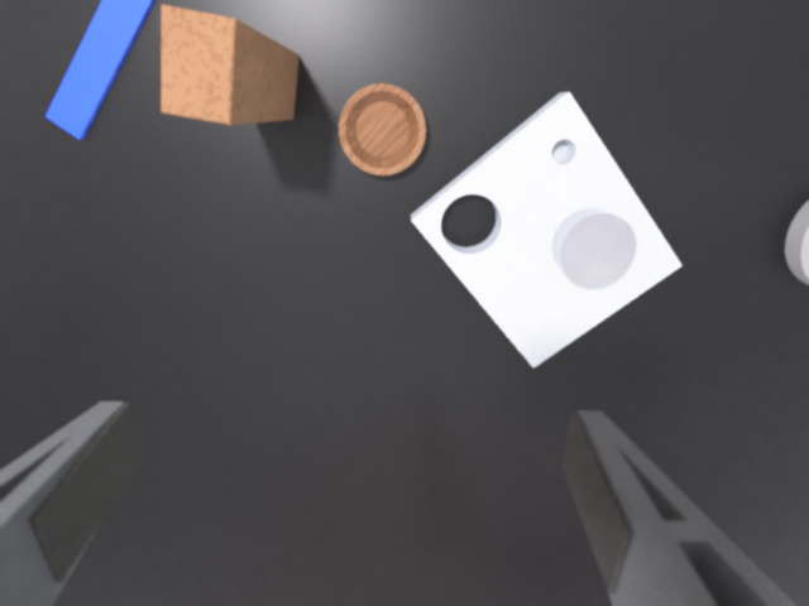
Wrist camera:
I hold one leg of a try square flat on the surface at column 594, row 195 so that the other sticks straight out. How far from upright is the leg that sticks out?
0°

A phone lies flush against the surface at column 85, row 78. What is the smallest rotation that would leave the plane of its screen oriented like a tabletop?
0°

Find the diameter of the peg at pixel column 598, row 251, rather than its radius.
5.4 cm

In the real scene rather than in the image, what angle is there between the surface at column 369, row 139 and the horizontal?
0°

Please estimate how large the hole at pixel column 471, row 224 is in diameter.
4.5 cm

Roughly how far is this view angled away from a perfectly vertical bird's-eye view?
21°

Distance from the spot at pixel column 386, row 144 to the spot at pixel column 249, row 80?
14.0 cm

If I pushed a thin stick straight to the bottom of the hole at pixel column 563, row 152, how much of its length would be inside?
1.8 cm

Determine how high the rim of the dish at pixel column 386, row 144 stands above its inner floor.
1.5 cm

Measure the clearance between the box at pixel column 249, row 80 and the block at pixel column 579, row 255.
11.0 cm

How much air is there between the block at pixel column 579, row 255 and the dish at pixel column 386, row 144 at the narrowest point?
3.1 cm

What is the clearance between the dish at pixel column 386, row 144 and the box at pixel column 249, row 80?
3.4 cm

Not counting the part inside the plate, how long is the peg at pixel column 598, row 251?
2.2 cm

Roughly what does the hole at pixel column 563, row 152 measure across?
1.8 cm

